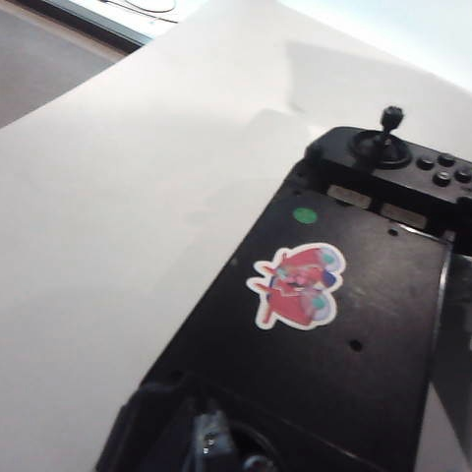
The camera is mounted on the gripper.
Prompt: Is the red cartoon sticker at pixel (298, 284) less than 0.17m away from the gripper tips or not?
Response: yes

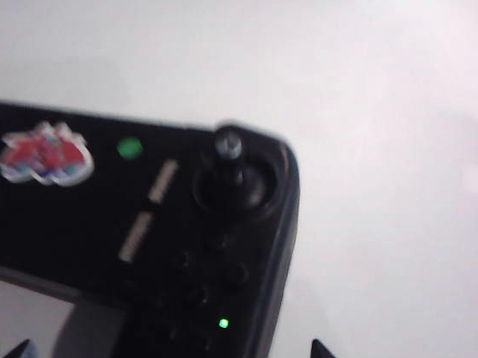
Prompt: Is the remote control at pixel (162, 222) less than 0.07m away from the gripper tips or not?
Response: yes

